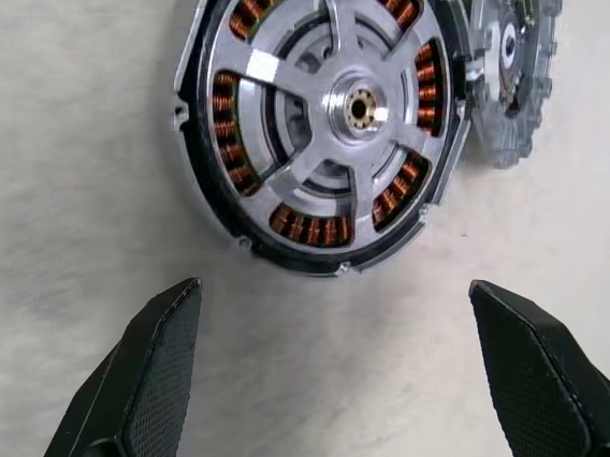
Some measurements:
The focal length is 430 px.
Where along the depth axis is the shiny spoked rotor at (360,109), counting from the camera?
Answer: 103 millimeters
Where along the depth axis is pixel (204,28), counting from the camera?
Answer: 81 millimeters
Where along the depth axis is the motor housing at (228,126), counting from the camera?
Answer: 91 millimeters
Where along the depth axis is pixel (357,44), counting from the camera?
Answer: 97 millimeters
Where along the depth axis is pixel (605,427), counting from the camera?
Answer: 62 millimeters
